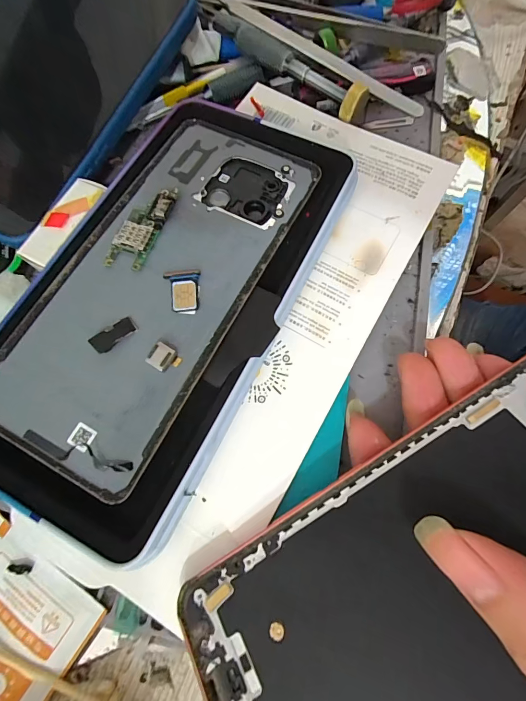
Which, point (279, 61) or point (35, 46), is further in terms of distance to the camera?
point (35, 46)

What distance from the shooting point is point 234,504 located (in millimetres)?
121

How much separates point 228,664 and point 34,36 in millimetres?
1210

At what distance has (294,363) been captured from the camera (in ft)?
0.449

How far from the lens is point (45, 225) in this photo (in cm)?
14.6

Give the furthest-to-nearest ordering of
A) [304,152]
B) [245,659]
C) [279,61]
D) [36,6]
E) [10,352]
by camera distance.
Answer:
[36,6]
[279,61]
[304,152]
[10,352]
[245,659]

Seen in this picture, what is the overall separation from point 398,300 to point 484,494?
3.35 inches

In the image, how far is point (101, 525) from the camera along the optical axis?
107 mm

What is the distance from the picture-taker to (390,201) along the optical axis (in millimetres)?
163

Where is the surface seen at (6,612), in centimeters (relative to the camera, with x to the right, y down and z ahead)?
(-9.0, 9.2, 11.6)

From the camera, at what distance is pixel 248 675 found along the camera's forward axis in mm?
96

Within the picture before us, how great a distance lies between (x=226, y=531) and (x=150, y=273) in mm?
104

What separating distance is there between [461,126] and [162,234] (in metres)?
0.186

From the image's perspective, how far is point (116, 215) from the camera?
14.7 cm

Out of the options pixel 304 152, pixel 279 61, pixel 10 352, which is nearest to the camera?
pixel 10 352

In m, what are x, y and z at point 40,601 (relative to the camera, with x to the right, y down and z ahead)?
(-0.078, 0.088, 0.116)

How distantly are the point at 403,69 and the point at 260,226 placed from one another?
14.6 cm

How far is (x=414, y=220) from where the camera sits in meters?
0.158

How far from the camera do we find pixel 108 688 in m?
0.114

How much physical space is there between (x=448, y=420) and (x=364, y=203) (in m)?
0.108

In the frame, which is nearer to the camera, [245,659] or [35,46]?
[245,659]

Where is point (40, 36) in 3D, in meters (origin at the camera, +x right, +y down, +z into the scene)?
(-0.532, -0.751, 0.792)

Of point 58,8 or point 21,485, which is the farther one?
point 58,8
